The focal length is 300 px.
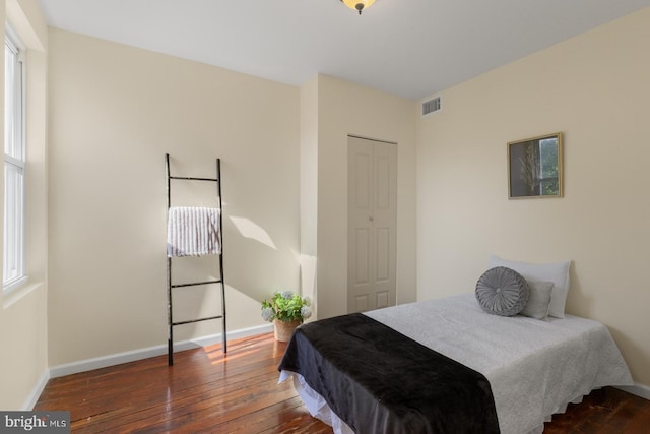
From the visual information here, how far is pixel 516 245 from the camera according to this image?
276 centimetres

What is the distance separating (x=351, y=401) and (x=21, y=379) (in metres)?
1.96

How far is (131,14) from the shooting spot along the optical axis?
217 centimetres

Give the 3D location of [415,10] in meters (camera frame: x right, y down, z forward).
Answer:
(0.63, -1.43, 2.10)

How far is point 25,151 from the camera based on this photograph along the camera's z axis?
2.12 m

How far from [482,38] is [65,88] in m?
3.30

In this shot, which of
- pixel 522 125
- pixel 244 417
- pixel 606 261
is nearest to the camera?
pixel 244 417

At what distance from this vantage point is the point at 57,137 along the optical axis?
232 cm

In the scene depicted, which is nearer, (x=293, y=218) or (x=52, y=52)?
(x=52, y=52)

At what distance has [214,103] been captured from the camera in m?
2.92

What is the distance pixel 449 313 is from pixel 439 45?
2182 millimetres

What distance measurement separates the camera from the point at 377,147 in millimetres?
3465

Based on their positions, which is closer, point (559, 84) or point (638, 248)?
point (638, 248)

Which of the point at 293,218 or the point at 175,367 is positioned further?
the point at 293,218

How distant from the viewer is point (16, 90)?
2.07 metres

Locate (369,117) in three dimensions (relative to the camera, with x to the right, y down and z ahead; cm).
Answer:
(49, -111, 338)

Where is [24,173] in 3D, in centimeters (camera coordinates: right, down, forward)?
(-210, -31, 212)

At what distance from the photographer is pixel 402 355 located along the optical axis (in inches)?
65.2

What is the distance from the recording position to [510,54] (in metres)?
2.66

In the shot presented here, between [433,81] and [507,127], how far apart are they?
2.96 feet

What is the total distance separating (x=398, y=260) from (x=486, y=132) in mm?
1663

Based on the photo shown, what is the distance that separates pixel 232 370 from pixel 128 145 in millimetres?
2051

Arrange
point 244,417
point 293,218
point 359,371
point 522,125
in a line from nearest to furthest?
point 359,371
point 244,417
point 522,125
point 293,218
